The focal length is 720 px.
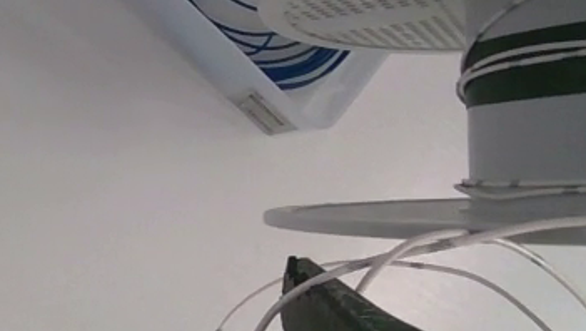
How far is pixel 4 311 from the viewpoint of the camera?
32.5 cm

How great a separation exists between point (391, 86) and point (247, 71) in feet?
0.363

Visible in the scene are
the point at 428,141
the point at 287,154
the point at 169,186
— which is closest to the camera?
the point at 169,186

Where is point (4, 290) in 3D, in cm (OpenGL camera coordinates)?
(-13.9, -6.0, -32.6)

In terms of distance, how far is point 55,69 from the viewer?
340 millimetres

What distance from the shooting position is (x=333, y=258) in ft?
1.287

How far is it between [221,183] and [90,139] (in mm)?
71

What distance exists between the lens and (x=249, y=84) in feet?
1.109

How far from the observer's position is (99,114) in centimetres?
34.7

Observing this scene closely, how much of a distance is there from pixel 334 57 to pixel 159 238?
13.2 cm

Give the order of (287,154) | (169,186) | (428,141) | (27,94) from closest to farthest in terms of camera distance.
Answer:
(27,94) < (169,186) < (287,154) < (428,141)

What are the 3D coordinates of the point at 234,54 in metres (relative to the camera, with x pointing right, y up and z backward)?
(-0.027, 0.049, -0.322)

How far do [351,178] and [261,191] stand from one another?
5.1cm

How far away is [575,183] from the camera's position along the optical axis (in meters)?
0.190

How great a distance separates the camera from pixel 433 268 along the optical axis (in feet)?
1.359

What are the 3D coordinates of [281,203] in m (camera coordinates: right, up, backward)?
(-0.008, -0.020, -0.383)

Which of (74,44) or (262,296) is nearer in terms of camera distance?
(74,44)

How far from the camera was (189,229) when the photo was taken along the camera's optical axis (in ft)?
1.191

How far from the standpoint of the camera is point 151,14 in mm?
353

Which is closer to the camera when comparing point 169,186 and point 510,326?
point 169,186

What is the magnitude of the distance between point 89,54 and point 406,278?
0.208 metres

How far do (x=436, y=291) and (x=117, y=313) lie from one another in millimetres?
176

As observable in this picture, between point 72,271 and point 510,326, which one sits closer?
point 72,271
